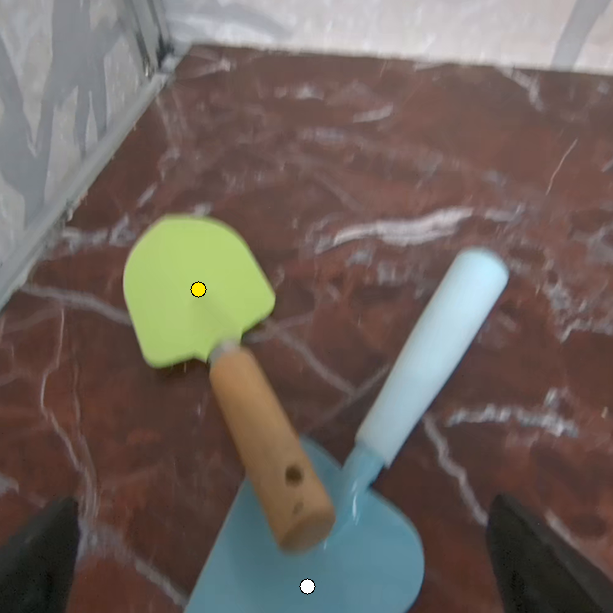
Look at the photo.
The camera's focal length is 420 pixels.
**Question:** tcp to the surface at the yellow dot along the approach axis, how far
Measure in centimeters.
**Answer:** Along the gripper's pointing direction, the surface at the yellow dot lies ahead of the fingertips by 14.0cm.

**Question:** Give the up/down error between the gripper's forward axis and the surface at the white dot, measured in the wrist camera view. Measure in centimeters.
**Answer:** Seen from the wrist camera, the surface at the white dot sits off the gripper axis vertically, at 6.4cm down.

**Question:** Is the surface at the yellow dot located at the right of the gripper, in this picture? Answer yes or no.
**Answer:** no

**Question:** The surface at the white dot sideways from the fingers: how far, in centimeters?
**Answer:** Measured sideways from the fingers, the position of the surface at the white dot is 0.9cm to the right.

